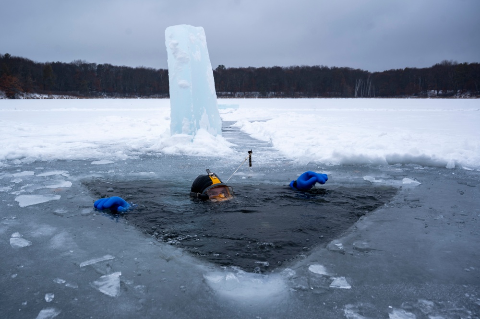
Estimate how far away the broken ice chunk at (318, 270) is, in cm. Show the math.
Endpoints: (308, 268), (327, 272)
Real size ≈ 16.4 cm
Size in the image = √((327 - 308)² + (272 - 268)²) = 19 px
Focal length ≈ 350 px
Distance = focal length · real size / size in the image = 350 · 16.4 / 19 = 302.1 cm
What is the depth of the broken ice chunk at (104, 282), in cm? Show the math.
Endpoints: (91, 283), (120, 283)
Real size ≈ 21.3 cm
Size in the image = 120 - 91 = 29 px
Distance = focal length · real size / size in the image = 350 · 21.3 / 29 = 257.1 cm
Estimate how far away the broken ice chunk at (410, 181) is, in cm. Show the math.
Endpoints: (402, 180), (420, 182)
Real size ≈ 30.3 cm
Size in the image = √((420 - 402)² + (182 - 180)²) = 18 px
Distance = focal length · real size / size in the image = 350 · 30.3 / 18 = 589.2 cm
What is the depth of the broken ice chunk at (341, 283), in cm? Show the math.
Endpoints: (329, 285), (351, 286)
Real size ≈ 16.8 cm
Size in the image = √((351 - 329)² + (286 - 285)²) = 22 px
Distance = focal length · real size / size in the image = 350 · 16.8 / 22 = 267.3 cm
